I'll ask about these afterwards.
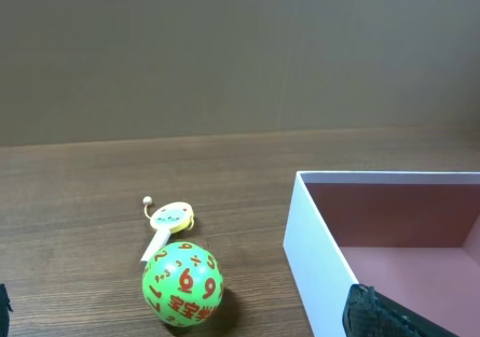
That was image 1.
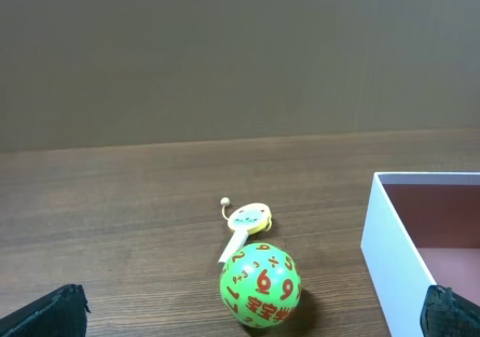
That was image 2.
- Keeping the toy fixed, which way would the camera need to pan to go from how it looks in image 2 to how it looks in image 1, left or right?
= right
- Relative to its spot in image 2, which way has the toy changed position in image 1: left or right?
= left
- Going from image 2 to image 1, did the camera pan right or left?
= right
